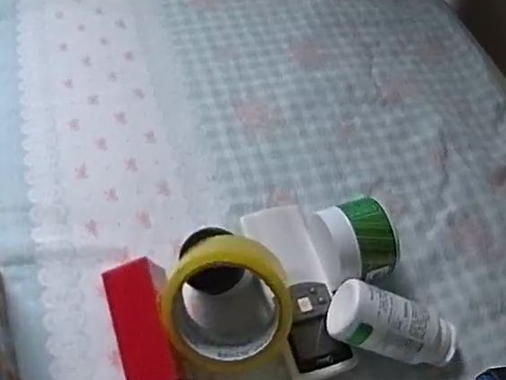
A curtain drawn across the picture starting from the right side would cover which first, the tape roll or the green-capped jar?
the green-capped jar
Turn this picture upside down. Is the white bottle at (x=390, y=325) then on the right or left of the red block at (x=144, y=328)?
left
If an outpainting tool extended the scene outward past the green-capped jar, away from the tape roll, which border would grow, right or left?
right
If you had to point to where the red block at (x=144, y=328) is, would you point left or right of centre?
left
